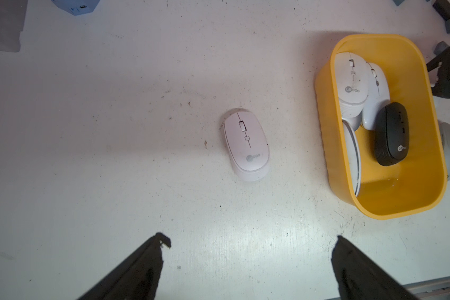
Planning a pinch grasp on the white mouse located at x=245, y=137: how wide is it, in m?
0.056 metres
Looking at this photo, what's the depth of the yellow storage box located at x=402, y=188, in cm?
30.0 centimetres
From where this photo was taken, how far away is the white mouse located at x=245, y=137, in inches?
10.0 inches
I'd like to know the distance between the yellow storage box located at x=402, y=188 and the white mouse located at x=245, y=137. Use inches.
11.1 inches
